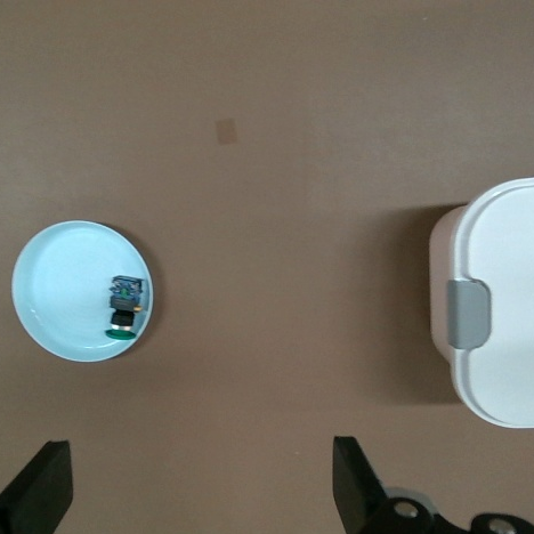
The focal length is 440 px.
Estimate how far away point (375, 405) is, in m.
0.581
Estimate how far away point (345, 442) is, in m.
0.140
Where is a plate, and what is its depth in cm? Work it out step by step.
Location: (67, 265)
Edges: (31, 240), (133, 342)
Size in the image = sqrt((133 - 31)^2 + (342 - 240)^2) = 144 px
True size ≈ 18.4 cm
Distance from the camera = focal length * true size / size in the image = 440 * 18.4 / 144 = 56.2 cm
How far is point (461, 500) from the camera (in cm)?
59.1
